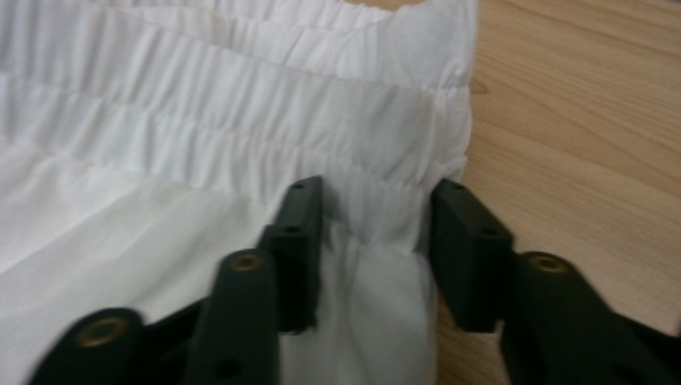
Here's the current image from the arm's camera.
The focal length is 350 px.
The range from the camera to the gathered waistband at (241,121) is 119 mm.
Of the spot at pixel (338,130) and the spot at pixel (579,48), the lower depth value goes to the spot at pixel (338,130).
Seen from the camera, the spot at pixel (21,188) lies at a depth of 111 mm.
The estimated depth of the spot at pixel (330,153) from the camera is 106 mm.
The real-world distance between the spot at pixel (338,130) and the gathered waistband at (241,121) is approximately 35 mm.
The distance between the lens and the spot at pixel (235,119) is 119 mm.
